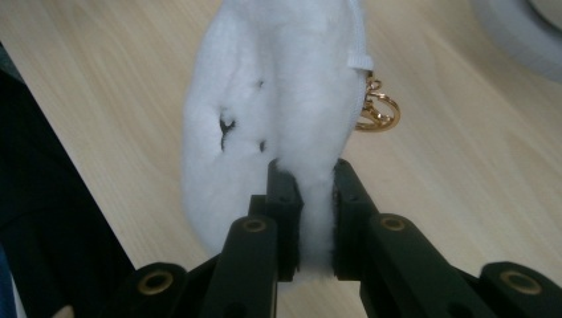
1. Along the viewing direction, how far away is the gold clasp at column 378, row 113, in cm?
19.2 cm
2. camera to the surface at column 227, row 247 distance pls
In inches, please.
2.5 in
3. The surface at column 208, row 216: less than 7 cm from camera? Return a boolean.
false
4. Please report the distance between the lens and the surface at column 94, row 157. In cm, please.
20.8 cm
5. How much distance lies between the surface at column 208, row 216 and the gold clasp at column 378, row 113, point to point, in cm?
12.6 cm
